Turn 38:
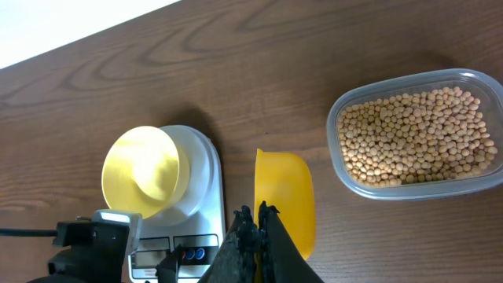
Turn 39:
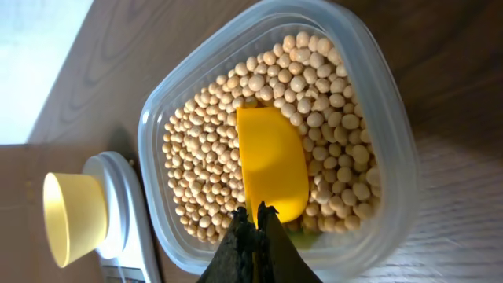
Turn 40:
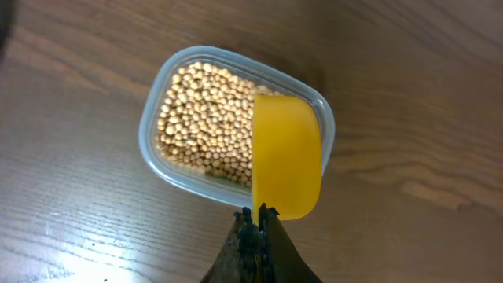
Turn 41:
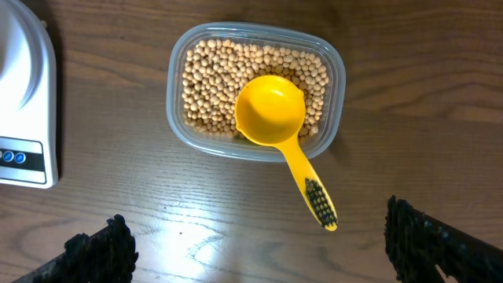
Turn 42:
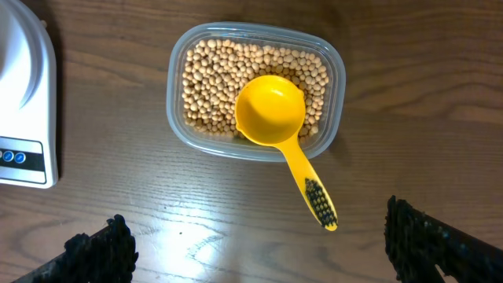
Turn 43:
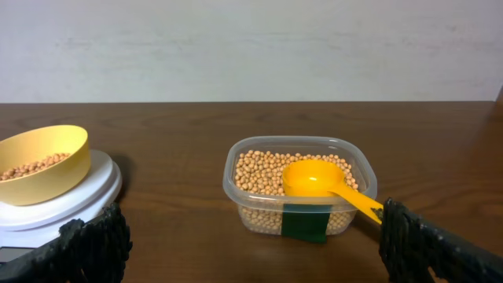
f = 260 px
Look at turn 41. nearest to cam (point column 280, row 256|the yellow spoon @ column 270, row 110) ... The yellow spoon @ column 270, row 110.
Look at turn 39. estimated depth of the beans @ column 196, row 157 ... 169 millimetres.
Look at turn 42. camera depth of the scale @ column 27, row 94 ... 275 millimetres.
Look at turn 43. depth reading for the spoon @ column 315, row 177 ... 292 millimetres.
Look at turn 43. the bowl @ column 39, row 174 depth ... 260 millimetres.
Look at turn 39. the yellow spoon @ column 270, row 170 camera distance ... 115 millimetres.
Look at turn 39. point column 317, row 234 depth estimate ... 120 millimetres.
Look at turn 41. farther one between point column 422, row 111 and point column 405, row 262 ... Point column 422, row 111.
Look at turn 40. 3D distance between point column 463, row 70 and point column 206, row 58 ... 369 millimetres.
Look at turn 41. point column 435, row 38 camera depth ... 291 millimetres.
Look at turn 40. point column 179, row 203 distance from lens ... 274 millimetres.
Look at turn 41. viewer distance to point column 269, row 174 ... 318 millimetres.
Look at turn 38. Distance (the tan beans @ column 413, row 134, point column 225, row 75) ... 274 millimetres.
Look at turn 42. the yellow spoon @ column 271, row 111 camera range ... 245 millimetres.
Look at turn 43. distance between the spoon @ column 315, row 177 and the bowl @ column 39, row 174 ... 293 millimetres.
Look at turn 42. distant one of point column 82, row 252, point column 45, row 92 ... Point column 45, row 92.
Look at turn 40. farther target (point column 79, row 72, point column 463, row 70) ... Point column 463, row 70.
